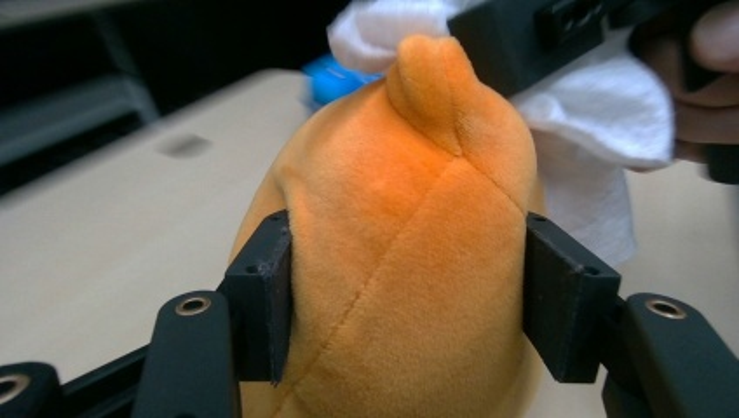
is pixel (147, 114) behind the orange plush toy at (401, 262) depth-wise

yes

How far apart, point to point, are pixel (288, 133) and the orange plush toy at (401, 262)?

approx. 39.4 cm

Camera-to-pixel (215, 56) range?

approx. 147.2 cm

